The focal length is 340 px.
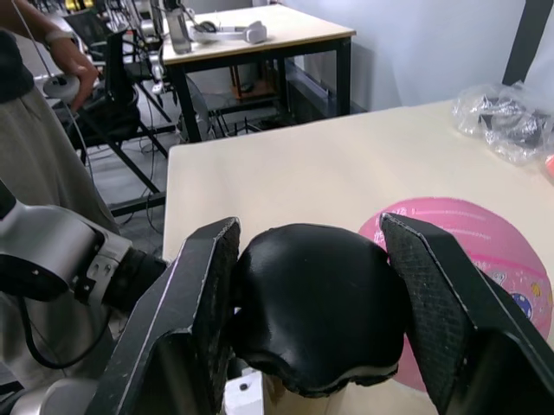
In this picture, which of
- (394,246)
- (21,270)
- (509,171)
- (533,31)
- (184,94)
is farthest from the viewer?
(184,94)

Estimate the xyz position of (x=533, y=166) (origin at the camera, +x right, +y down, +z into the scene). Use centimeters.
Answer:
(45.4, -7.2, 59.2)

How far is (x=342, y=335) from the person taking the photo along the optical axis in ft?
0.226

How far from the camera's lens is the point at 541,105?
0.636m

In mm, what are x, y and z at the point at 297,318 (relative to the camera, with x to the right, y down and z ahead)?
(4, 23, 70)

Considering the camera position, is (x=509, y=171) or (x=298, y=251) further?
(x=509, y=171)

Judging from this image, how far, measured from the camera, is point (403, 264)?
83mm

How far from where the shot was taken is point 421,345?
73mm

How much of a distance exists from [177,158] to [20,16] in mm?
417

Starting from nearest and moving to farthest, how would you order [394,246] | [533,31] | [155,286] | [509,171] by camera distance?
[155,286], [394,246], [509,171], [533,31]

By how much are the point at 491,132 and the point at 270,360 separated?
74.9 centimetres

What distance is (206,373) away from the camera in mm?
61

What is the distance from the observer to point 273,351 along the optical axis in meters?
0.068

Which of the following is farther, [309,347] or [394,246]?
[394,246]

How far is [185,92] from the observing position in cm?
143.9

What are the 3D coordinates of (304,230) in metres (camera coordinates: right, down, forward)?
(0.007, 0.006, 0.093)

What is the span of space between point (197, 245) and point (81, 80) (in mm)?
825

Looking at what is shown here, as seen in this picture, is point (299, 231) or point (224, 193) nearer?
point (299, 231)

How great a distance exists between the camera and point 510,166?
0.610 meters

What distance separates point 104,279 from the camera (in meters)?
0.297

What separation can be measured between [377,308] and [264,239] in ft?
0.112

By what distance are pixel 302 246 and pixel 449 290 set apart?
0.115 ft
